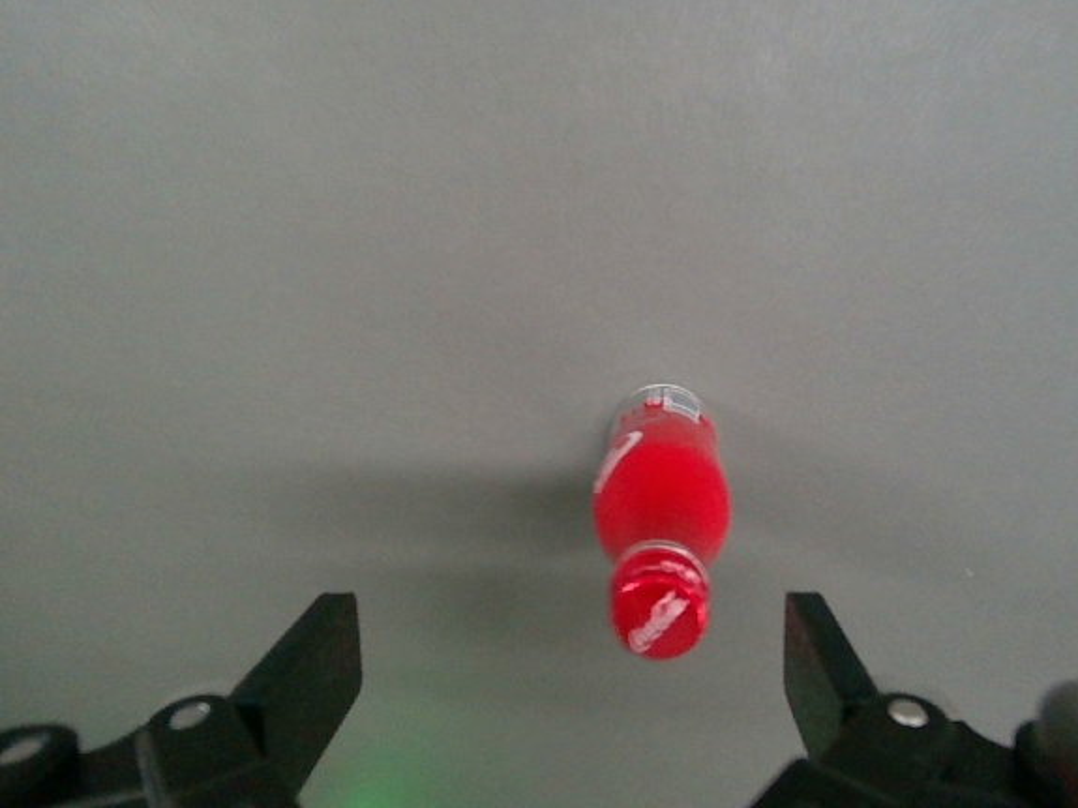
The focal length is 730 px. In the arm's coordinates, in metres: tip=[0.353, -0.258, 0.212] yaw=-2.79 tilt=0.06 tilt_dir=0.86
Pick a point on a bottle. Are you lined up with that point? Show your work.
Bottle: pixel (660, 493)
Going straight down, the gripper lands at: (613, 396)
Gap right in the picture ≈ 0.023 m
Gap up in the picture ≈ -0.005 m
Picture right, in the arm's axes = (cos(yaw), sin(yaw)) = (cos(-2.79), sin(-2.79)) = (-0.939, -0.344)
Picture up, in the arm's axes = (-sin(yaw), cos(yaw)) = (0.344, -0.939)
Move = gap right · picture right + gap up · picture up = 0.023 · (-0.939, -0.344) + (-0.005) · (0.344, -0.939) = (-0.023, -0.003) m
Goal = tip + move = (0.353, -0.258) + (-0.023, -0.003) = (0.330, -0.261) m
Distance to move = √((-0.023)² + (-0.003)²) = 0.023 m
Lined up (within 0.02 m)? 0.023 ≥ 0.02, so no
